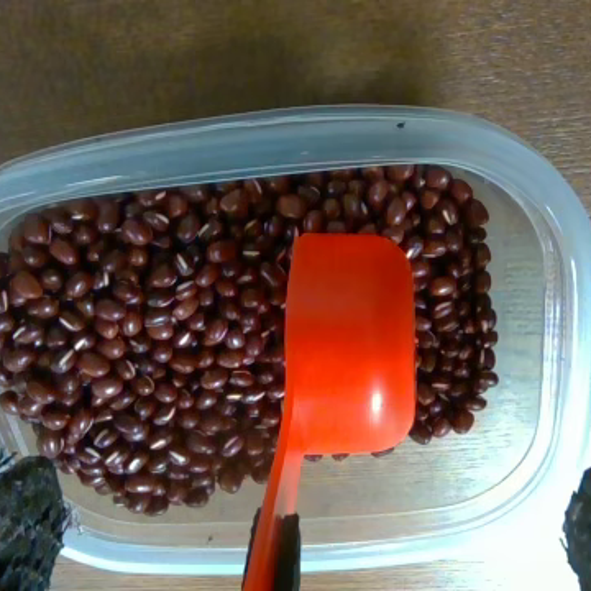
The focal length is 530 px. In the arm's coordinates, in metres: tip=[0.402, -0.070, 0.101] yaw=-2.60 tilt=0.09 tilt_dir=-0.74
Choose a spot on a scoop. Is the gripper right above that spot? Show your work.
Scoop: pixel (350, 288)
Going straight down, the gripper lands at: (325, 401)
Gap right in the picture ≈ 0.005 m
Gap up in the picture ≈ 0.024 m
Picture right, in the arm's axes = (cos(yaw), sin(yaw)) = (cos(-2.60), sin(-2.60)) = (-0.857, -0.516)
Picture up, in the arm's axes = (-sin(yaw), cos(yaw)) = (0.516, -0.857)
Move = gap right × picture right + gap up × picture up = 0.005 × (-0.857, -0.516) + 0.024 × (0.516, -0.857) = (0.008, -0.023) m
Target = tip + move = (0.402, -0.070) + (0.008, -0.023) = (0.410, -0.093) m
Length of the move = √(0.008² + (-0.023)²) = 0.024 m
Lined up (within 0.02 m)? 0.024 ≥ 0.02, so no
